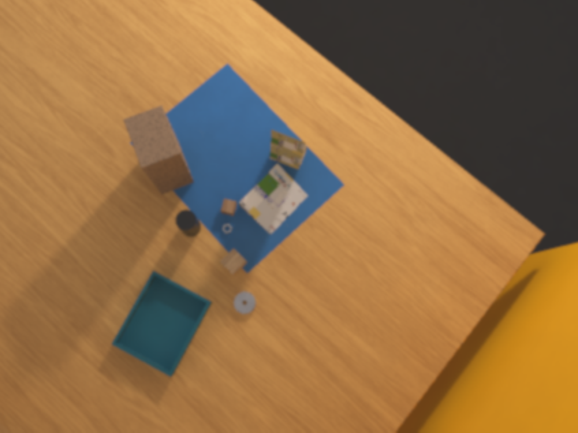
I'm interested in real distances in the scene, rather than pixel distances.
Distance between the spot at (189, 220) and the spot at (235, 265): 12 cm
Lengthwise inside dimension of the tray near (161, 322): 13 cm
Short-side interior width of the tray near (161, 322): 11 cm
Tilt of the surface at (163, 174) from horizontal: 90 degrees
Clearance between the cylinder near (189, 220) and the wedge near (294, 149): 18 cm
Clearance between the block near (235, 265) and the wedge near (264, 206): 7 cm
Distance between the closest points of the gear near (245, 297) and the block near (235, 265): 3 cm
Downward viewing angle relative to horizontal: 79 degrees
